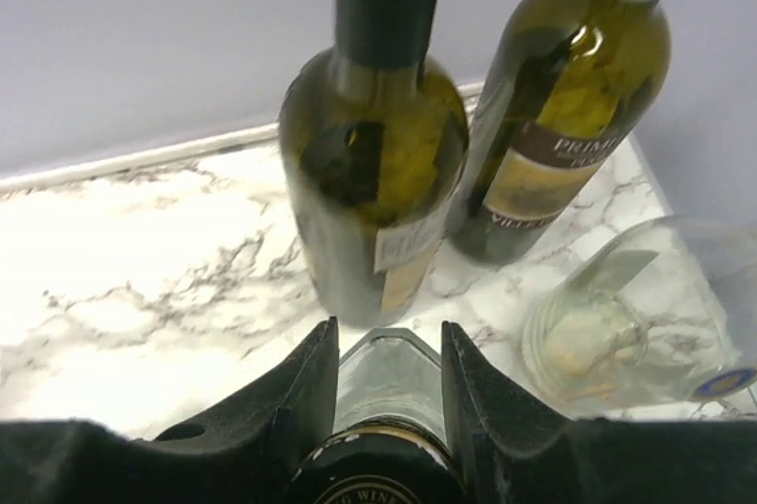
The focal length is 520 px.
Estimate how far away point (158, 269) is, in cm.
35.9
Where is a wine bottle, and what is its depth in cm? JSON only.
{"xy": [672, 316], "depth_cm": 21.9}
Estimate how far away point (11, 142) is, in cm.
34.9
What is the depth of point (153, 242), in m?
0.36
